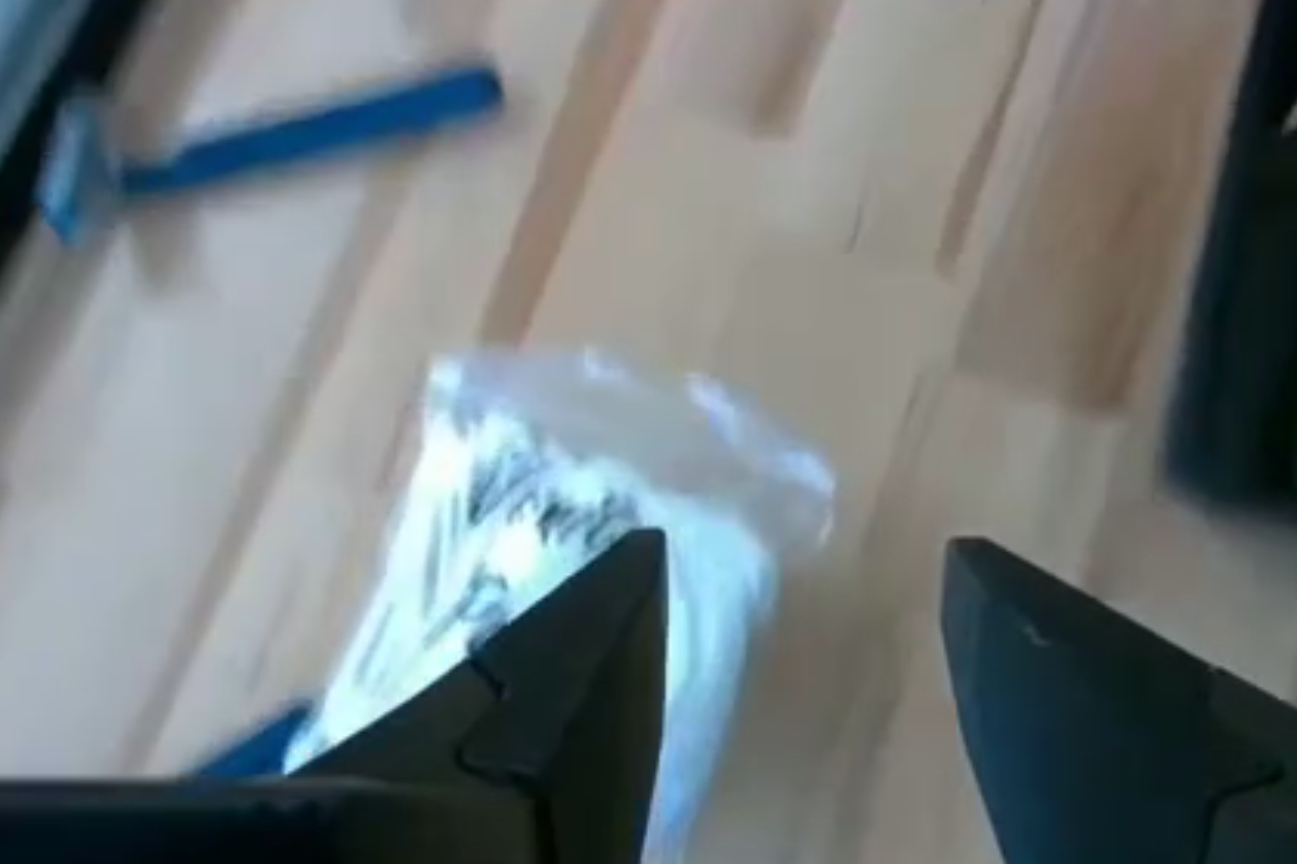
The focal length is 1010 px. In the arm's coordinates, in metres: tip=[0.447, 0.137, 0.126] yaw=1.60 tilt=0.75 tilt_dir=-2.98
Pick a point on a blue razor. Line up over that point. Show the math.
Blue razor: pixel (277, 128)
Spot straight below the gripper: (831, 709)
Offset right in the picture ≈ -0.132 m
Offset up in the picture ≈ 0.142 m
Picture right, in the arm's axes = (cos(yaw), sin(yaw)) = (cos(1.60), sin(1.60)) = (-0.029, 1.000)
Picture up, in the arm's axes = (-sin(yaw), cos(yaw)) = (-1.000, -0.029)
Move = offset right × picture right + offset up × picture up = -0.132 × (-0.029, 1.000) + 0.142 × (-1.000, -0.029) = (-0.138, -0.136) m
Target = tip + move = (0.447, 0.137) + (-0.138, -0.136) = (0.309, 0.001) m
Distance to move = √((-0.138)² + (-0.136)²) = 0.194 m
Lined up before moving (within 0.02 m)? 0.194 ≥ 0.02, so no
